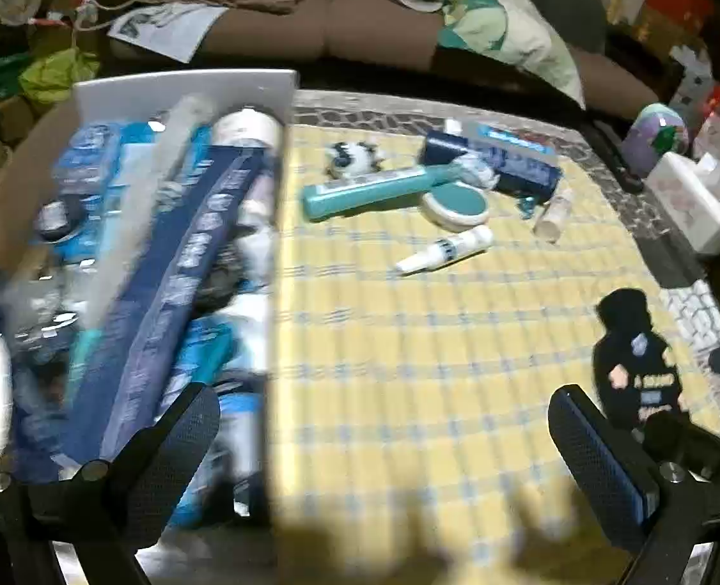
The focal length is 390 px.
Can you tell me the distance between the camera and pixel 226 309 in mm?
264

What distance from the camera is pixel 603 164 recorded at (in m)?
0.568

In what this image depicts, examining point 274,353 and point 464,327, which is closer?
point 274,353

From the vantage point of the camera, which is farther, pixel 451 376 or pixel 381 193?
pixel 381 193

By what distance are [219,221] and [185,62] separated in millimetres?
816

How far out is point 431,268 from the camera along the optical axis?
13.91 inches

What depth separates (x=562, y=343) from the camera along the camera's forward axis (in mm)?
330

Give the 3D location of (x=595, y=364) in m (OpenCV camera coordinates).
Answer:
(0.217, 0.069, 0.315)

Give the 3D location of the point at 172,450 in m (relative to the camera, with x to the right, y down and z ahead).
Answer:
(-0.045, 0.038, 0.082)

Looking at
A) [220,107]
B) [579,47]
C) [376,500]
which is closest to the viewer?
[376,500]

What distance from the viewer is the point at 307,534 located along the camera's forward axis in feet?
0.696

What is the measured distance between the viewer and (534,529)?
8.92 inches

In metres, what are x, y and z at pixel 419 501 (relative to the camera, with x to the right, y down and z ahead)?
(0.037, 0.140, 0.236)

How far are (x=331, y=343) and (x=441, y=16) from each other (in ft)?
3.530

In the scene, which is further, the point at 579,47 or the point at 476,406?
the point at 579,47

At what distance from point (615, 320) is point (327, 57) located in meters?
0.908

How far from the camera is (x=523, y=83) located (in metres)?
0.937

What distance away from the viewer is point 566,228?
432mm

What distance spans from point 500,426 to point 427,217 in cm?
22.4

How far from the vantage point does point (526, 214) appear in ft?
1.425

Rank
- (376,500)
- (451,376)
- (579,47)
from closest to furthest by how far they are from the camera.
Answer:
1. (376,500)
2. (451,376)
3. (579,47)

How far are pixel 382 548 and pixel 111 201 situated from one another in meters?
0.329

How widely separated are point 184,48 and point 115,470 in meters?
1.027
